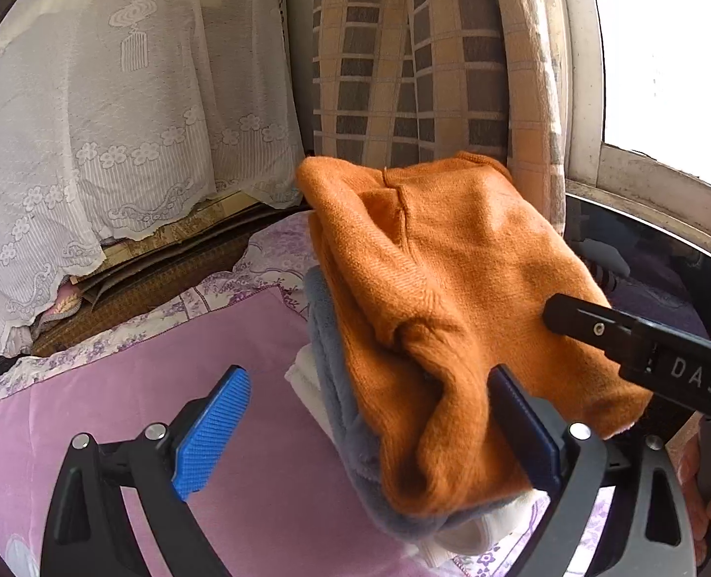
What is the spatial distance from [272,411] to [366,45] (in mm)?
465

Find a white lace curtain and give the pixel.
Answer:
[100,135]

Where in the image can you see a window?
(675, 51)

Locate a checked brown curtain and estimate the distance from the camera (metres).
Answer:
[396,62], 0.317 metres

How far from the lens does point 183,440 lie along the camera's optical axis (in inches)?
2.55

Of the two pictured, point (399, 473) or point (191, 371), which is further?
point (191, 371)

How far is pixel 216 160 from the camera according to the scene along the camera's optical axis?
0.486 metres

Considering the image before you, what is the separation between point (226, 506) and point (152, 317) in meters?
0.309

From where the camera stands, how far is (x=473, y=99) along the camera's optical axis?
0.758 feet

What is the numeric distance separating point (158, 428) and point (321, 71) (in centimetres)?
45.0

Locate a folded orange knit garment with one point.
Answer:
[445,278]

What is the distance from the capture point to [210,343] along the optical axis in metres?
0.340

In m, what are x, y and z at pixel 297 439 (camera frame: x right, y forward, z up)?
(-0.057, 0.266, -0.146)

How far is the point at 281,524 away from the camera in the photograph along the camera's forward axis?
192 millimetres

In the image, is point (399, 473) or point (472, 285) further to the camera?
point (472, 285)

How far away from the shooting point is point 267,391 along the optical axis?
304 millimetres

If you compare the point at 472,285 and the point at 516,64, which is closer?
the point at 472,285

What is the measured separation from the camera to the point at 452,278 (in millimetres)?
146

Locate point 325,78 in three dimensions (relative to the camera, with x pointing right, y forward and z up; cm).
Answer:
(-4.6, 35.2, 29.6)

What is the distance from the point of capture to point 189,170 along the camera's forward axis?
45.1 centimetres

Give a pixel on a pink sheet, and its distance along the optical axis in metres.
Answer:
(149,396), 0.280 metres

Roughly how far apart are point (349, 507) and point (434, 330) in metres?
0.201
